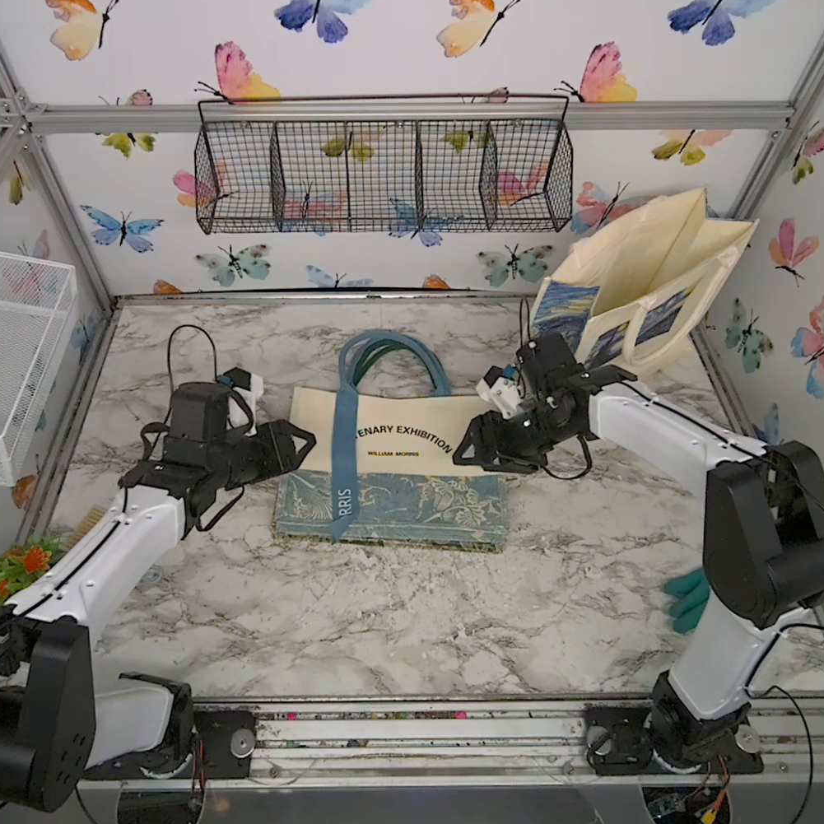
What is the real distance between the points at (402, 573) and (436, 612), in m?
0.072
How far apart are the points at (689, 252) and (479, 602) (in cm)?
64.4
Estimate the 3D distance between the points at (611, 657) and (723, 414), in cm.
48.7
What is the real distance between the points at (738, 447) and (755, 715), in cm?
48.2
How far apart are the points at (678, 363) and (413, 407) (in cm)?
50.7
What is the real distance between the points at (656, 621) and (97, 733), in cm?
70.4
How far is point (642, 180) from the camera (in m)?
1.087
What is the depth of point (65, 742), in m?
0.423
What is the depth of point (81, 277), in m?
1.186
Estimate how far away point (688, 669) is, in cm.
63.6
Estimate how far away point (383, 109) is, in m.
0.930
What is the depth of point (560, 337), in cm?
78.0
